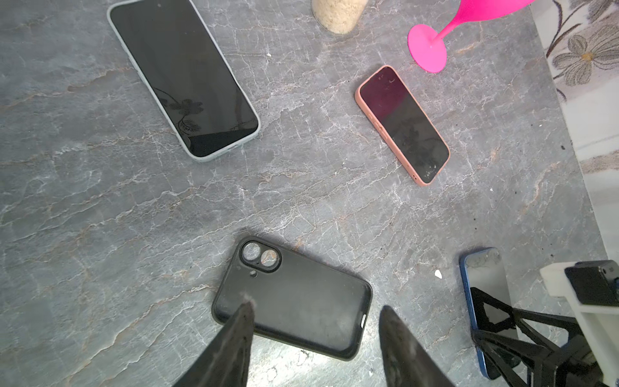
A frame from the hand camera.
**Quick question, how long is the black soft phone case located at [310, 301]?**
~0.153 m

